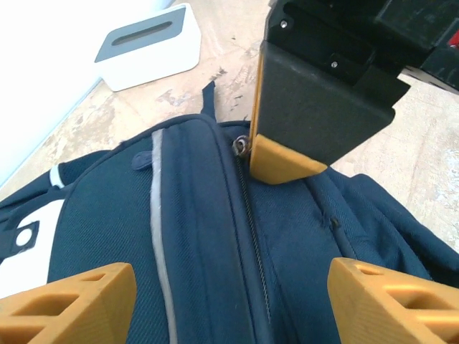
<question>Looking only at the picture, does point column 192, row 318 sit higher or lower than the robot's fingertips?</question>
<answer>lower</answer>
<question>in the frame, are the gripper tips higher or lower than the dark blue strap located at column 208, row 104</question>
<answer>lower</answer>
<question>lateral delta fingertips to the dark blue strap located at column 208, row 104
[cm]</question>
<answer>left: 2.9</answer>
